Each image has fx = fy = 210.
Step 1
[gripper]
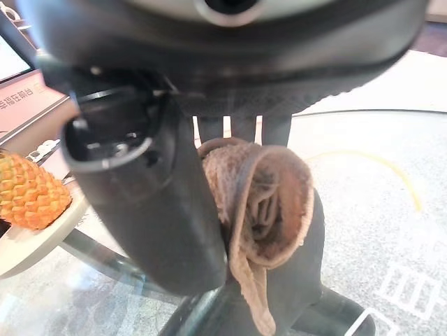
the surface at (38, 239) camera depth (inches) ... 11
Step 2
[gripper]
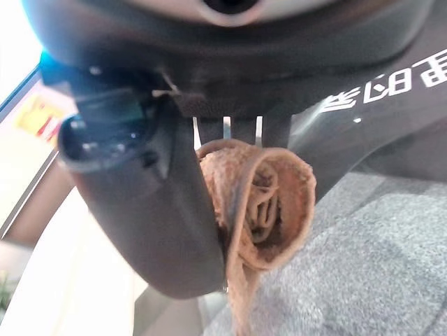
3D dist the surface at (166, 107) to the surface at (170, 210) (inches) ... 1
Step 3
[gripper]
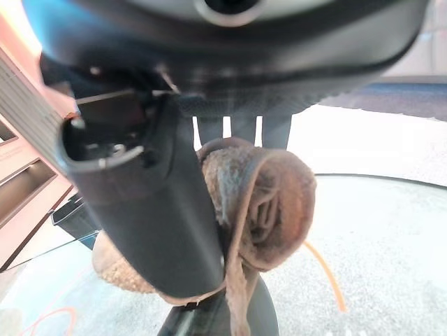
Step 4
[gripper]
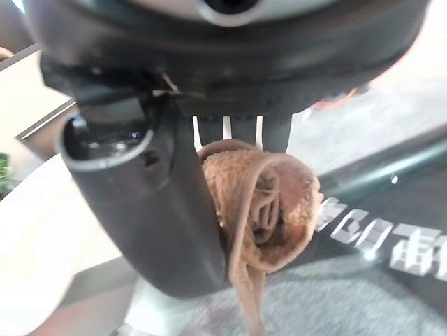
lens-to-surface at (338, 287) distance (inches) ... 5
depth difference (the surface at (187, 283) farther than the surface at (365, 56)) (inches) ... 1
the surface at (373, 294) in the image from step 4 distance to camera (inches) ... 5
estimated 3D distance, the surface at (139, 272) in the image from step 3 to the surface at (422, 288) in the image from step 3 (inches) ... 11
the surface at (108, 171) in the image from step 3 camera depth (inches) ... 2
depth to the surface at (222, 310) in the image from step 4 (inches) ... 6
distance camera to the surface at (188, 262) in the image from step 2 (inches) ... 3
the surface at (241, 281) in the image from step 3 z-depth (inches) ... 4
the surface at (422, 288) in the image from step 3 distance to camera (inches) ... 8
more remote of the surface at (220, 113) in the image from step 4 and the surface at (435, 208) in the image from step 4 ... surface at (435, 208) in the image from step 4
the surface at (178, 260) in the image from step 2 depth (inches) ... 3
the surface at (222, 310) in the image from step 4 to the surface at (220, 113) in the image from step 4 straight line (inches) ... 6
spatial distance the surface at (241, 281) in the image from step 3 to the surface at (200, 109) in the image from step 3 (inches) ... 3
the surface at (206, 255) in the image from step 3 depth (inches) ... 3
